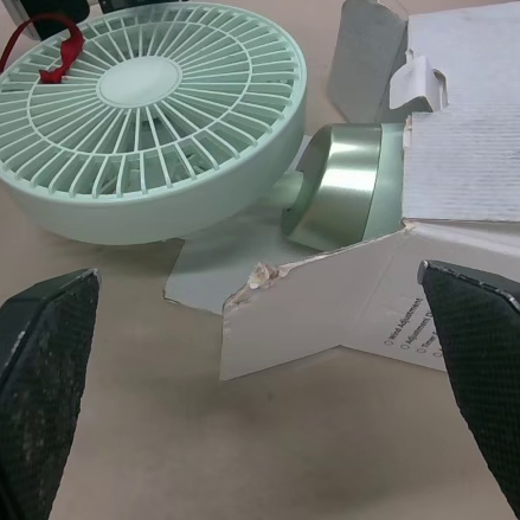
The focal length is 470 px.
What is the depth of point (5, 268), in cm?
23.3
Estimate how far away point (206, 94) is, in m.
0.197
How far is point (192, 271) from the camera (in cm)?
23.5
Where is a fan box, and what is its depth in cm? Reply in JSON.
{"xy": [492, 87], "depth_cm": 17.6}
